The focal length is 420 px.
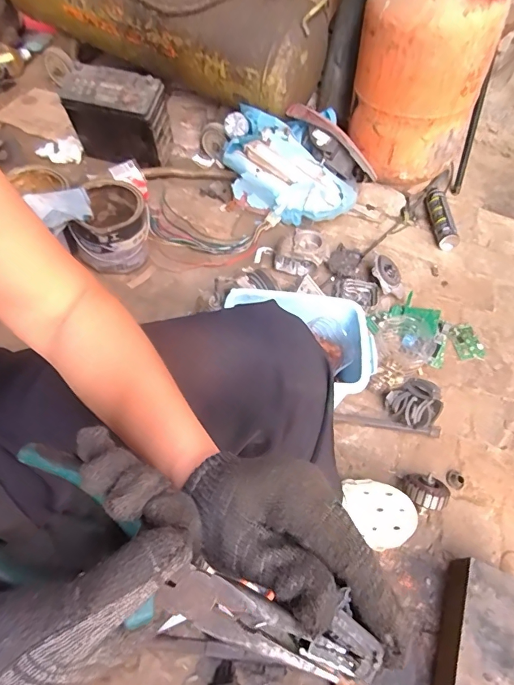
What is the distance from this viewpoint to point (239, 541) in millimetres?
215

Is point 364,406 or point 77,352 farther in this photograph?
point 364,406

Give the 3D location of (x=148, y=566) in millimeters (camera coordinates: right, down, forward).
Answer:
(-47, 97, 182)

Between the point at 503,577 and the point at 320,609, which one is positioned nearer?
the point at 320,609

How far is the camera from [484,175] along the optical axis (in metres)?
1.335

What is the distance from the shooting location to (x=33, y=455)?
23.2 cm

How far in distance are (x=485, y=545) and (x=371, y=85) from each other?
1.045 metres

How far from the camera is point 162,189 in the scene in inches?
46.11

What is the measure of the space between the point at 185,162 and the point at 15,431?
1.008m

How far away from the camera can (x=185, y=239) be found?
1091mm

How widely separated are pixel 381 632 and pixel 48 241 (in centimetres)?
33.9

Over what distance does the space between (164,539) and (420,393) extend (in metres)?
0.745

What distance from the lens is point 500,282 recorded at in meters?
1.093

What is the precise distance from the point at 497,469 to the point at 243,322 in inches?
27.78

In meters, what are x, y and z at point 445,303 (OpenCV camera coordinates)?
(0.469, -0.098, 1.048)

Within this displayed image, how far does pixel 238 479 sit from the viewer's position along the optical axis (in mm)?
231

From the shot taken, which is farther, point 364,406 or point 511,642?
point 364,406

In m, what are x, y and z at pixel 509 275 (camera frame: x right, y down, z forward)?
(0.663, -0.176, 1.110)

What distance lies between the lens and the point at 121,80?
105.3 centimetres

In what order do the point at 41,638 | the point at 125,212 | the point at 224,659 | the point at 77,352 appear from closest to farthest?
the point at 41,638 → the point at 77,352 → the point at 224,659 → the point at 125,212

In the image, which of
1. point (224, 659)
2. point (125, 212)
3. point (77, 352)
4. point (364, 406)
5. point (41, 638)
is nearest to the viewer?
point (41, 638)

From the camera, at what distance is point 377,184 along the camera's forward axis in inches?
47.29

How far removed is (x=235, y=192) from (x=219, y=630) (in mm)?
1059
